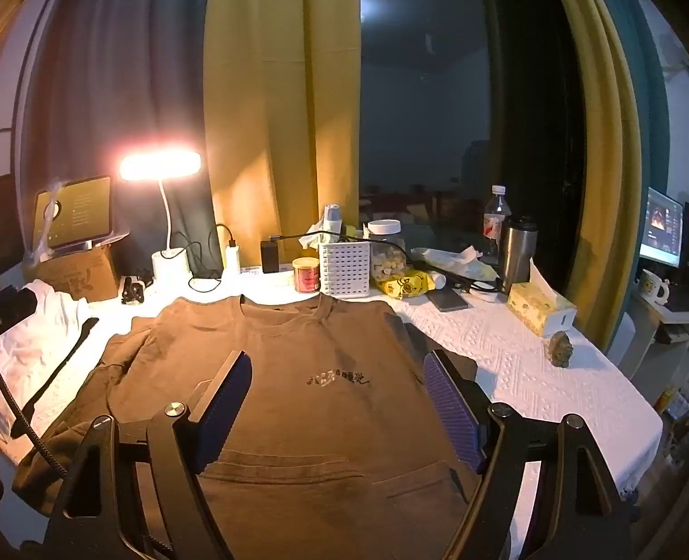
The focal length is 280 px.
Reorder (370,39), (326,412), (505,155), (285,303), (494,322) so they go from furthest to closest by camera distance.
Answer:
(505,155) > (370,39) > (285,303) > (494,322) > (326,412)

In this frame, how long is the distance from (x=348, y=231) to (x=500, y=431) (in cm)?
52.7

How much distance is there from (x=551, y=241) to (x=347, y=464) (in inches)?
39.51

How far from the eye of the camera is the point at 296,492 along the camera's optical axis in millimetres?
196

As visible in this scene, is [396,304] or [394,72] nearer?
[396,304]

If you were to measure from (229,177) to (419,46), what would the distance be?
72.8 centimetres

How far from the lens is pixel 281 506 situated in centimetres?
18.0

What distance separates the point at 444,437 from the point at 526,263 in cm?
42.7

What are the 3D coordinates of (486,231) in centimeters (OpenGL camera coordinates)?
(33.7, 11.5, -59.2)

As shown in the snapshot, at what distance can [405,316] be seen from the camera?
489mm

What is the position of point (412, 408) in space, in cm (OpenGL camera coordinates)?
(7.8, -14.6, -28.7)

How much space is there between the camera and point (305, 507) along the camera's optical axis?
18.1 cm

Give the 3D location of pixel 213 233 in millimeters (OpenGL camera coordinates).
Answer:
(-307, 108, -597)

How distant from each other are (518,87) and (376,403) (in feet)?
3.659

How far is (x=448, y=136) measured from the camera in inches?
31.28

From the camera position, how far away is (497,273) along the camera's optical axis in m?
0.570

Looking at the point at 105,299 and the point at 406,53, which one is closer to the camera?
the point at 105,299

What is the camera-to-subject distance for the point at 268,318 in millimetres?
466

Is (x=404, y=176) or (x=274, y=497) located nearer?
(x=274, y=497)

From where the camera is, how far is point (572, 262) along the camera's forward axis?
0.571 m

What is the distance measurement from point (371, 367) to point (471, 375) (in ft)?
0.443

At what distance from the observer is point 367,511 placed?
0.176 m

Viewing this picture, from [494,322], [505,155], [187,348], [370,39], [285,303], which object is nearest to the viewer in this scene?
[187,348]
